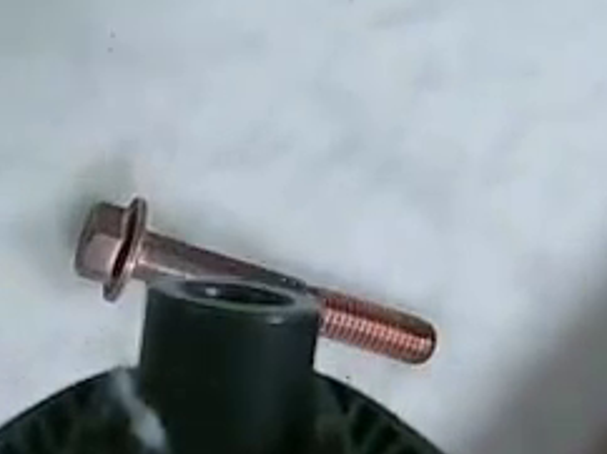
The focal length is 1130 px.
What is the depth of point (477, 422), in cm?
24.1
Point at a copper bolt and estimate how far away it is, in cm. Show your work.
Location: (116, 249)
Edges: (78, 239), (373, 301)
Span in the image = √((373 - 78)² + (301 - 239)²) = 301 px
Physical span ≈ 6.1 cm
Depth = focal length · physical span / span in the image = 1130 · 6.1 / 301 = 22.9 cm
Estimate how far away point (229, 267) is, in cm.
22.8
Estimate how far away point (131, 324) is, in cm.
22.7
